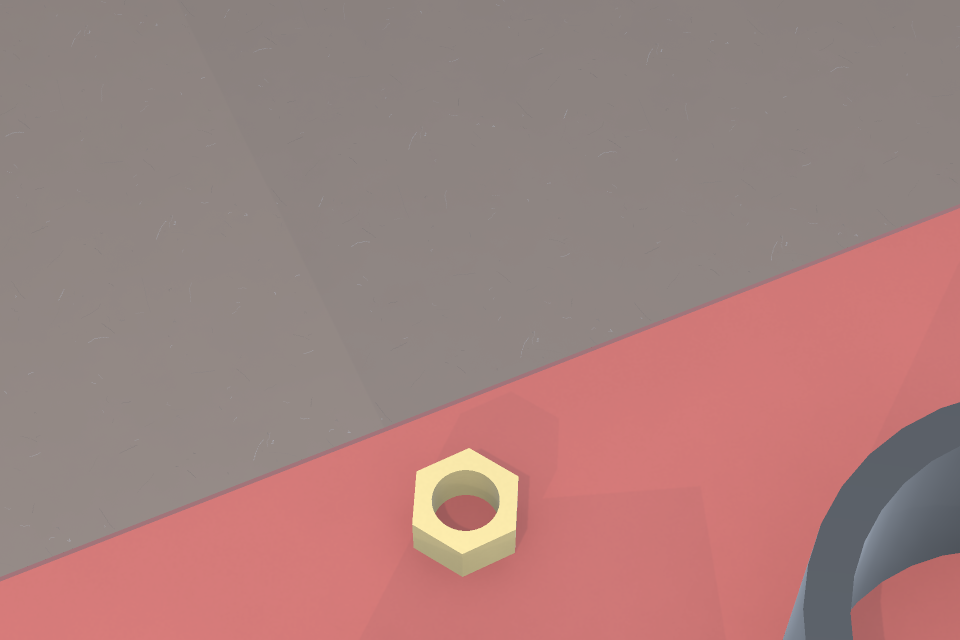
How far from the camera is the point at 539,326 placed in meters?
1.440

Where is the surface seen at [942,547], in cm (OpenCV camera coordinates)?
(8.7, 4.3, 36.9)

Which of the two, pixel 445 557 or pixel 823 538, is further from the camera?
pixel 445 557

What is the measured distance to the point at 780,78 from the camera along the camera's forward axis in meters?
1.564

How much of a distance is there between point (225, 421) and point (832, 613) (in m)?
1.108

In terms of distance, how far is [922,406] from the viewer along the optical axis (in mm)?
390

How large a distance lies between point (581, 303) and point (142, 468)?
34.0 centimetres

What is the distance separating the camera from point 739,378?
39.3cm

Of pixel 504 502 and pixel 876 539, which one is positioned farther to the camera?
pixel 504 502

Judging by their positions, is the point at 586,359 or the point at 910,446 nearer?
the point at 910,446

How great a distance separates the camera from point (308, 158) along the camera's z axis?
1521 mm

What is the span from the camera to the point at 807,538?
0.374 m

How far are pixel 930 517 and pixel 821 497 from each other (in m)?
0.030

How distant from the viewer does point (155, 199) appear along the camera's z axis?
4.922 ft

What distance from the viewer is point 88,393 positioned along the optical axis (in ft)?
4.623

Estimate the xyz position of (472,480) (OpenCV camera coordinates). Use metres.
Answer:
(-0.001, 0.031, 0.374)
